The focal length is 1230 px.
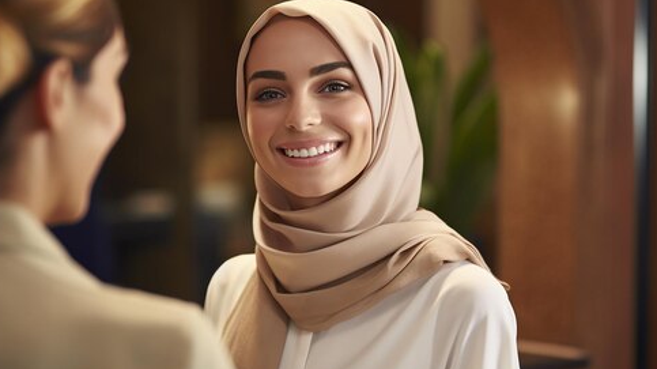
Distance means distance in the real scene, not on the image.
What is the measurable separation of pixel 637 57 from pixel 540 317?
83cm

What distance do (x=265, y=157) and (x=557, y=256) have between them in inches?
81.0

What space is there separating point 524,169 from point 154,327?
2895 mm

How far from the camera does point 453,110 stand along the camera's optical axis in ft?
15.2

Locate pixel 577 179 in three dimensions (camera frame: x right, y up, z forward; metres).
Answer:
(0.71, 0.02, 3.51)

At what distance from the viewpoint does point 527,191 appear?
3.58 m

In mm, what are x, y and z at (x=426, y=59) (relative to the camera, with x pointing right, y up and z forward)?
(377, 482, 4713)

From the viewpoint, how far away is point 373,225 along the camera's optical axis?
1.68m

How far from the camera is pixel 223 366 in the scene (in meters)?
0.79

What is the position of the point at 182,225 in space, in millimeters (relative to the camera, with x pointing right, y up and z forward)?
(-737, -207, 6230)

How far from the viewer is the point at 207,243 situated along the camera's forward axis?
6.63 metres

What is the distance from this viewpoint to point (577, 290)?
11.5ft

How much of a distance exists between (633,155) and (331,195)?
2.18 metres

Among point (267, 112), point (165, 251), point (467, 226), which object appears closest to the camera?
point (267, 112)

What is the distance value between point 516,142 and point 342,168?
2.05 metres

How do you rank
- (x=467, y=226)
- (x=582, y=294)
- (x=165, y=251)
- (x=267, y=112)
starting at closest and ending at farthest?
(x=267, y=112) → (x=582, y=294) → (x=467, y=226) → (x=165, y=251)

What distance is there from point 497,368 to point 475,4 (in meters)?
4.71

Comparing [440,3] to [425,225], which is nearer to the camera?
[425,225]

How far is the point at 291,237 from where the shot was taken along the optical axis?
1.67m

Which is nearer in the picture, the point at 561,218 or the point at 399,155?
the point at 399,155

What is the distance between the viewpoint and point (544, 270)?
140 inches

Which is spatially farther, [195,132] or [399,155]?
[195,132]

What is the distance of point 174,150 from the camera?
20.5 feet
